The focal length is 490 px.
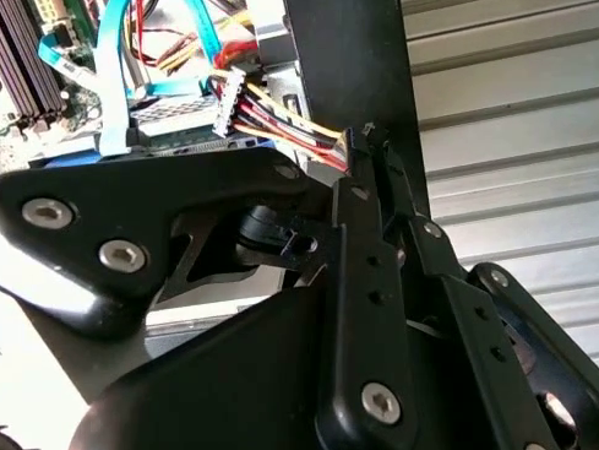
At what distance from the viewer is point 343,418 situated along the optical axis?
6.2 centimetres

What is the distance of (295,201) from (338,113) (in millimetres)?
59

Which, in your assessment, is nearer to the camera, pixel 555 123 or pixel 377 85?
pixel 377 85

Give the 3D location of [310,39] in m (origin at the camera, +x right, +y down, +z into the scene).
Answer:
(0.004, -0.059, 0.152)

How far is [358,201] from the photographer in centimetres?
11.5

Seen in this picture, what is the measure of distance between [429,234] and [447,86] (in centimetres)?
23.4

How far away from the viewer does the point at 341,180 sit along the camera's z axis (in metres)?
0.121

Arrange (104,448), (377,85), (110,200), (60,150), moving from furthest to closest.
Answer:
1. (60,150)
2. (377,85)
3. (110,200)
4. (104,448)

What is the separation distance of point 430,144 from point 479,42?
0.249ft

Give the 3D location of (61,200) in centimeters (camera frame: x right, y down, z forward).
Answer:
(-3.8, -0.4, 7.9)

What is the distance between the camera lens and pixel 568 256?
374mm

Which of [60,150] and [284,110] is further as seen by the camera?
[60,150]

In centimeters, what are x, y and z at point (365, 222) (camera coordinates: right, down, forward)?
(1.5, -0.1, 10.7)

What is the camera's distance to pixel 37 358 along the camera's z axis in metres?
0.072

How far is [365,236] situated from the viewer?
99mm

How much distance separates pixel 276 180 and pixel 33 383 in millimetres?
60

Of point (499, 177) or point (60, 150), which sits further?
point (499, 177)

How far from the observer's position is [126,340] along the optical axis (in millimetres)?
77

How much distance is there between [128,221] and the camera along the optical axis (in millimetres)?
81

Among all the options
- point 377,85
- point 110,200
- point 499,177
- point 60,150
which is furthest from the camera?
point 499,177

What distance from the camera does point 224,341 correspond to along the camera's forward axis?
0.073 m

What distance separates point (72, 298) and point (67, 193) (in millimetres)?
19

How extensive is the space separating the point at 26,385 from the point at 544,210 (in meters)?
0.364
